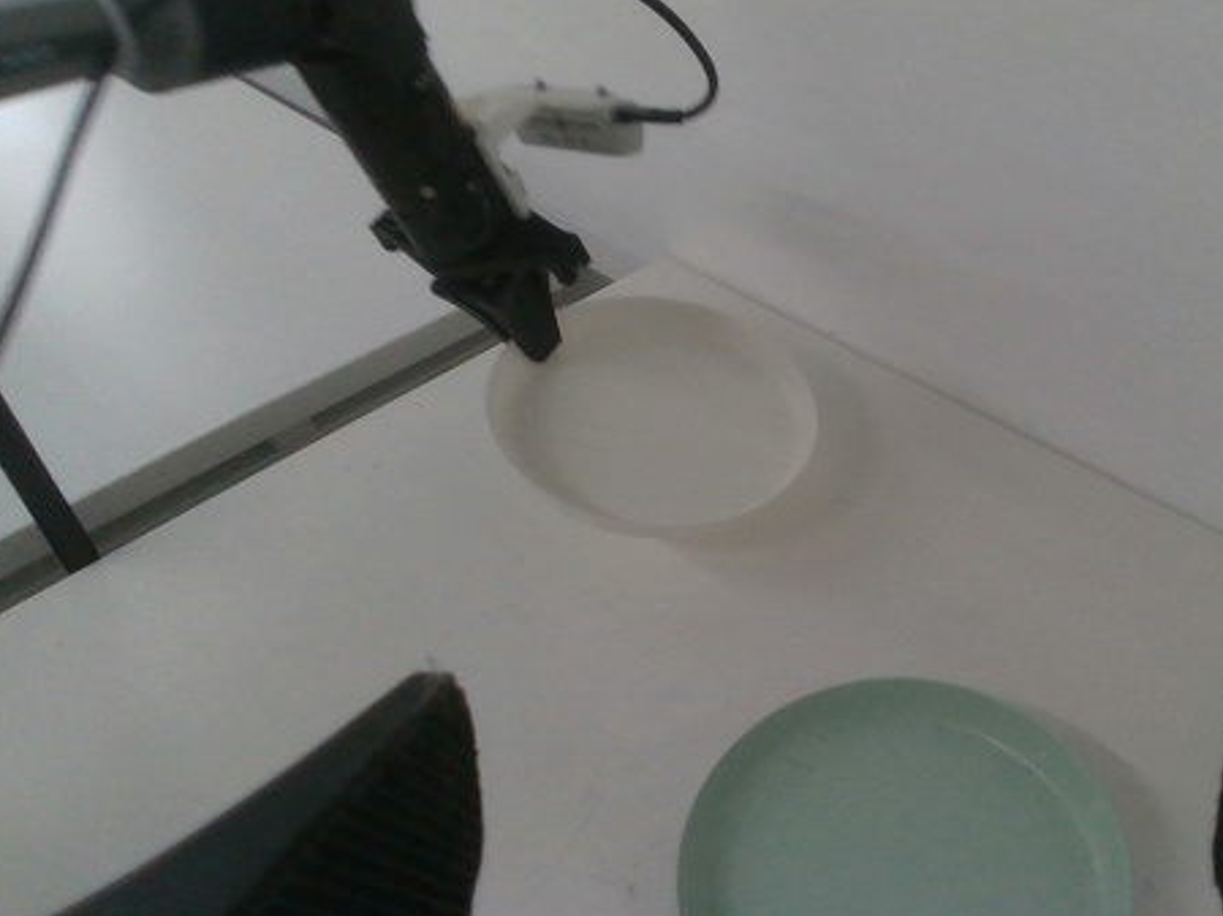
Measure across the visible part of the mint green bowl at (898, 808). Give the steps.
Actual span ~ 18.1 cm
Edge pixels: (694, 804), (1110, 804)
Span in pixels = 1110 - 694 = 416 px
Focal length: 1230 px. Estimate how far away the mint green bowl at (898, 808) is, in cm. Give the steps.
Distance from the camera = focal length * actual span / span in pixels = 1230 * 18.1 / 416 = 53.5 cm
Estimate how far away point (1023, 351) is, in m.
0.707
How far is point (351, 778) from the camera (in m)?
0.093
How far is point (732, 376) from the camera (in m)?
0.777
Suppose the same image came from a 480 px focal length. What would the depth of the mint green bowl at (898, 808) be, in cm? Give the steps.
Distance from the camera = focal length * actual span / span in pixels = 480 * 18.1 / 416 = 20.9 cm
